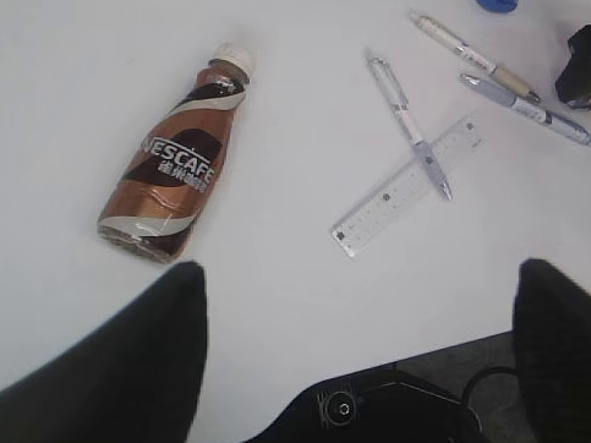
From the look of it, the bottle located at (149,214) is 38.2 centimeters from the camera.
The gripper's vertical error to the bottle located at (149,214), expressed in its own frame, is 10.6 centimeters down.
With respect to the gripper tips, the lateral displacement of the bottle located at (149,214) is 13.1 centimeters to the left.
